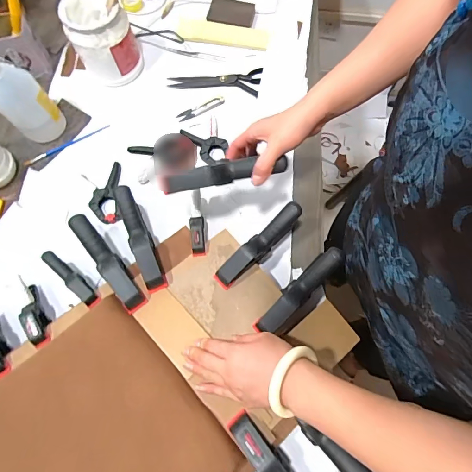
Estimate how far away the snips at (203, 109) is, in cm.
73.3
